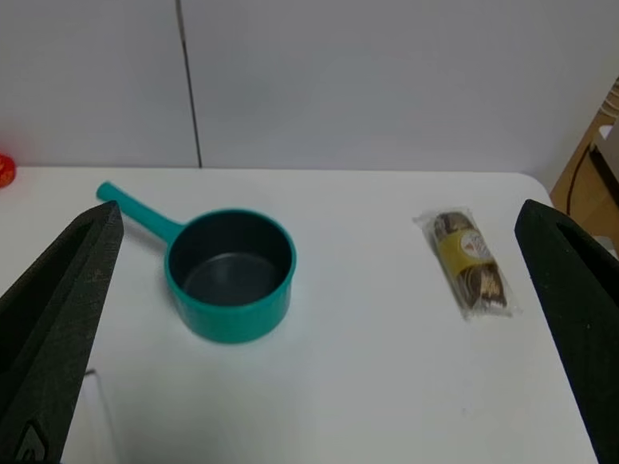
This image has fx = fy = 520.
1. Does the camera see point 328,300 from a shorter distance than point 229,441? Format: JSON
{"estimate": false}
2. What depth does the camera see point 431,143 at? In inches, please. Format: JSON
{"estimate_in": 22.9}
3. depth from camera for point 271,414
In inches, please. Format: JSON
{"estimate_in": 16.6}
4. From where this photo was taken, how far away is point 256,114? In inches, please. Format: JSON
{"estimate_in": 21.5}
5. Guess how far point 51,141 is from the lens. In inches, please. Format: JSON
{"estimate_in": 22.3}
6. Tell me how far into the scene point 377,297 sits, measured from the camera. In inches, please. Format: JSON
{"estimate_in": 19.6}
